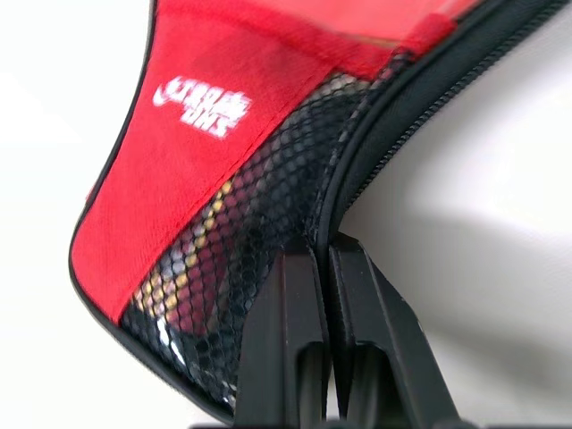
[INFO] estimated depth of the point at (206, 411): 96 millimeters
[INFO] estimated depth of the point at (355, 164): 87 millimeters
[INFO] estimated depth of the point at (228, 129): 113 millimeters
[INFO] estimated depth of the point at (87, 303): 127 millimeters
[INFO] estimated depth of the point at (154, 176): 124 millimeters
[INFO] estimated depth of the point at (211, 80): 121 millimeters
